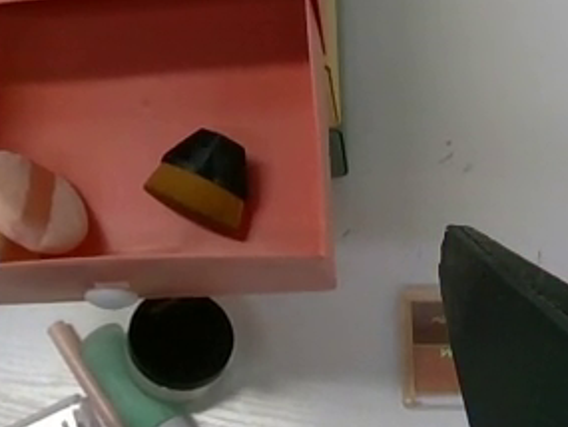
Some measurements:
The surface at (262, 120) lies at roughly 368 millimetres from the camera.
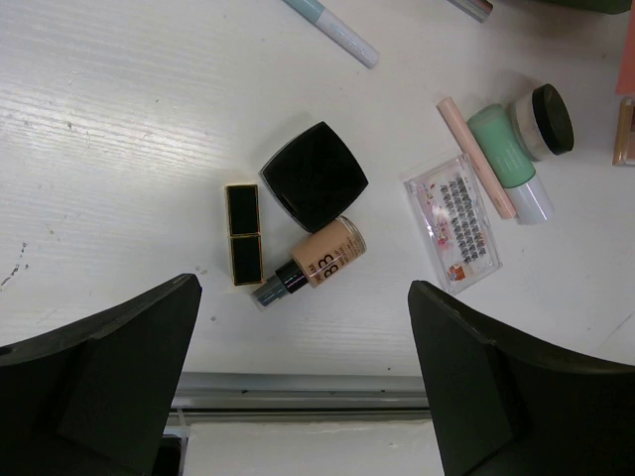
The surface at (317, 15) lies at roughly 294 millimetres from the camera.
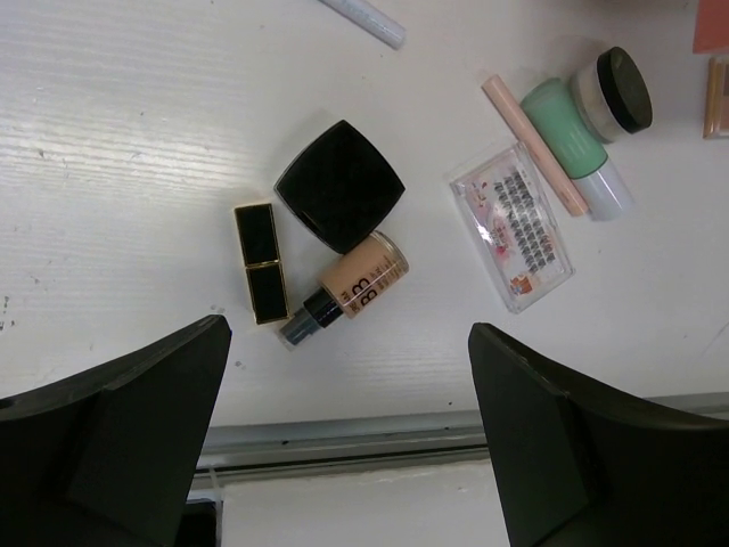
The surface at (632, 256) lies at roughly 388 millimetres from the camera.
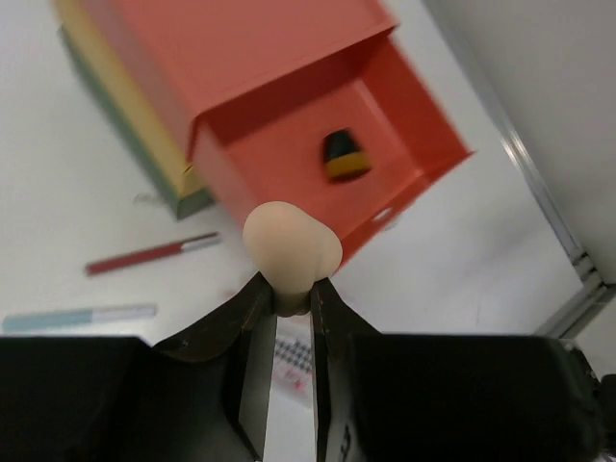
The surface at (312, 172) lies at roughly 307 millimetres from the camera.
